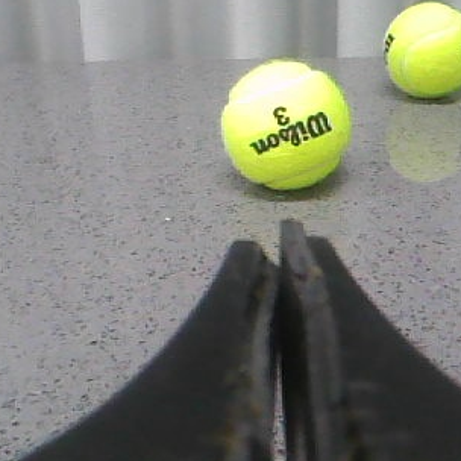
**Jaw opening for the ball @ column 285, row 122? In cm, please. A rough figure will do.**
6 cm.

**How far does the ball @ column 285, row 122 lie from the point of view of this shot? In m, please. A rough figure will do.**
0.36 m.

